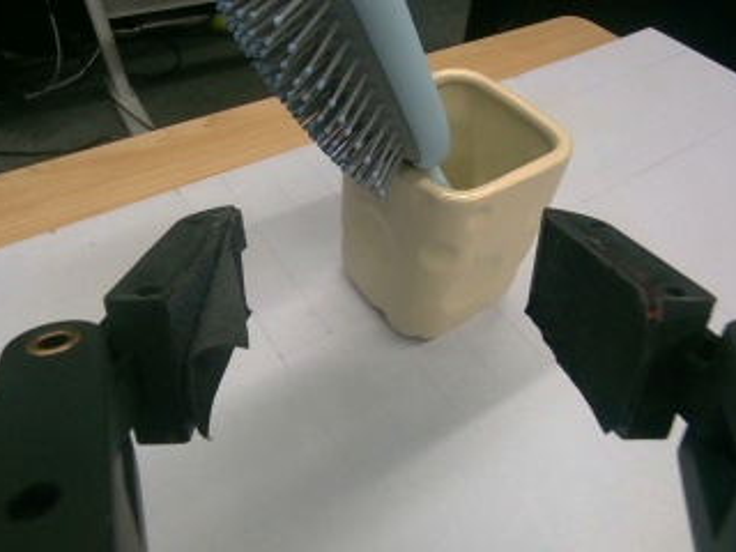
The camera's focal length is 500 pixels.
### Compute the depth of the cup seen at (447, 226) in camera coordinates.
0.198 metres.

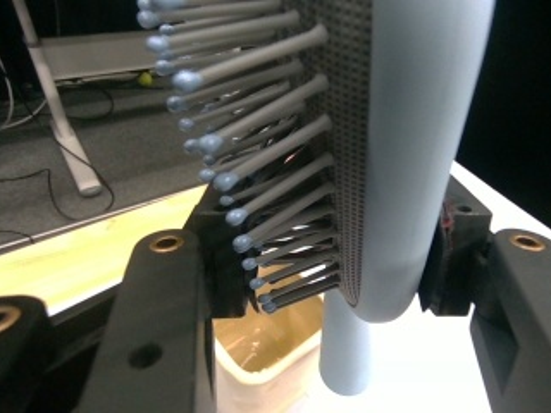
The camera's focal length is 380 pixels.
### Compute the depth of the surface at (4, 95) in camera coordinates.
1.577 metres.

